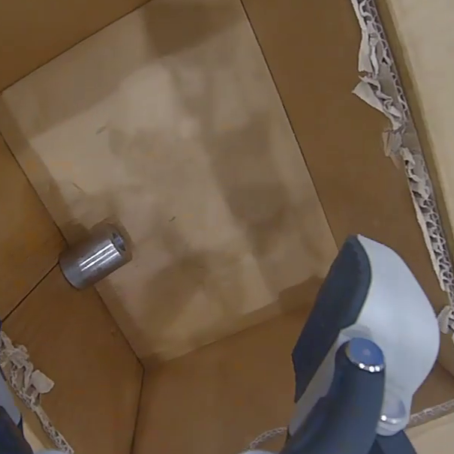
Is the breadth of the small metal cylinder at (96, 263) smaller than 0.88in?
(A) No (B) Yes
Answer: (A) No
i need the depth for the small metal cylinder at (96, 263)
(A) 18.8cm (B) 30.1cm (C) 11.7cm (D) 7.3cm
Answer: (B) 30.1cm
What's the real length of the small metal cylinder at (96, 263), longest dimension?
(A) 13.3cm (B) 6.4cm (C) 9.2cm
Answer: (B) 6.4cm
